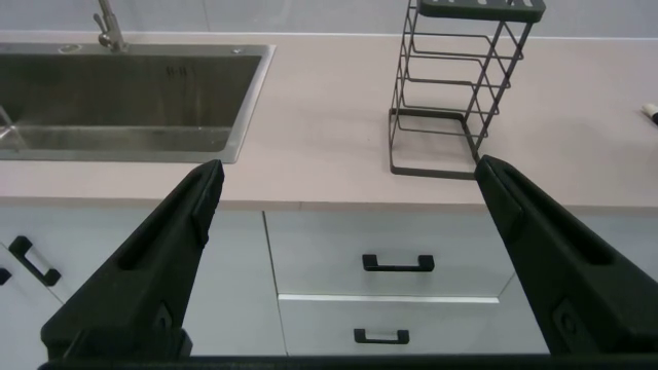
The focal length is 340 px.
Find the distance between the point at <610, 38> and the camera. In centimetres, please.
88.0cm
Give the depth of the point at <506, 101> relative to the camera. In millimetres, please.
605mm
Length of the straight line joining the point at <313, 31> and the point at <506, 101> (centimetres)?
49.2cm
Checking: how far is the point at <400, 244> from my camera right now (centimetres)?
47.3cm
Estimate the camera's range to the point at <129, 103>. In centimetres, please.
77.8cm
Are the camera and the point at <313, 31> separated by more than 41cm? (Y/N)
Y
